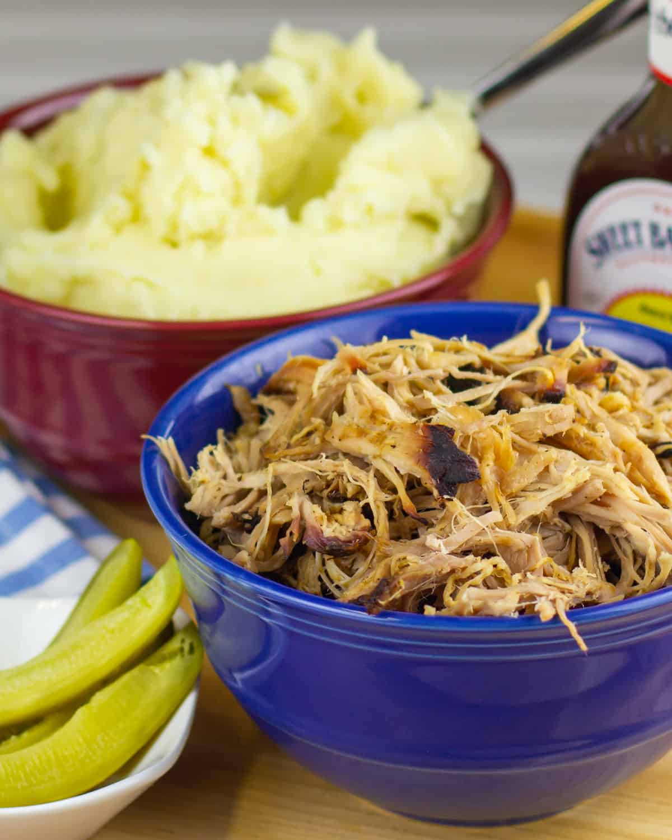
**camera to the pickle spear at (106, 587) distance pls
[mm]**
487 mm from the camera.

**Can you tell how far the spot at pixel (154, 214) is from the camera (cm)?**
About 58 cm.

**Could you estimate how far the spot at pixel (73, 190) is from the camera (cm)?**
Estimated at 65 cm.

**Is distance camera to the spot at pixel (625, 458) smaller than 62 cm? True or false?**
True

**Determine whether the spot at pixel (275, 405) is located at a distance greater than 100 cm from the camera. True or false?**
False

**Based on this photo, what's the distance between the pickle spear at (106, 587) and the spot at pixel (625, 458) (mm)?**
157 mm or so.

